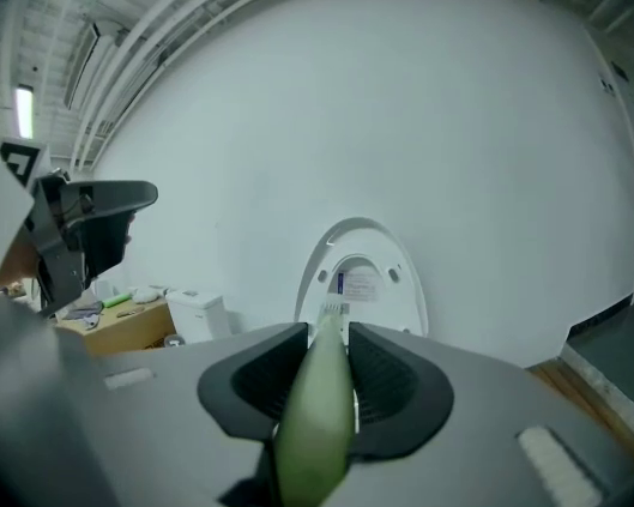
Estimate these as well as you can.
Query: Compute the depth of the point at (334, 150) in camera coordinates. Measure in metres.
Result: 0.605m
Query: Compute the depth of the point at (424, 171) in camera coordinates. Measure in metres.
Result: 0.517m
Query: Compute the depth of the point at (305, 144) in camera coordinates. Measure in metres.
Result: 0.640m
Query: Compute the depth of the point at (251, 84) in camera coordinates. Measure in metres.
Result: 0.672m
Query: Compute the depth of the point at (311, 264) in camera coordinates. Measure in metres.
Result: 0.610m
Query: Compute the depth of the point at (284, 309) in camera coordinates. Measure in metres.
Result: 0.801m
